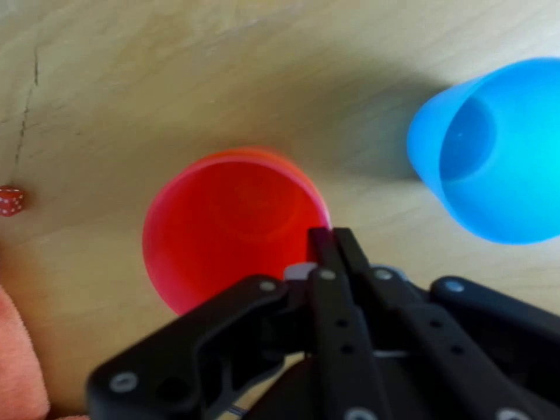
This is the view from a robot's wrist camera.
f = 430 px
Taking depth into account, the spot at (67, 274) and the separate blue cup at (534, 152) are 29.7 centimeters apart.
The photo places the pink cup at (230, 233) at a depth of 25.6 centimeters.
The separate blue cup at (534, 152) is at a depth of 23.6 centimeters.
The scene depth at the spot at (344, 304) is 10.6 centimeters.
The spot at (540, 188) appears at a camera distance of 22.3 centimeters.
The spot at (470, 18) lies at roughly 25.0 centimeters from the camera.
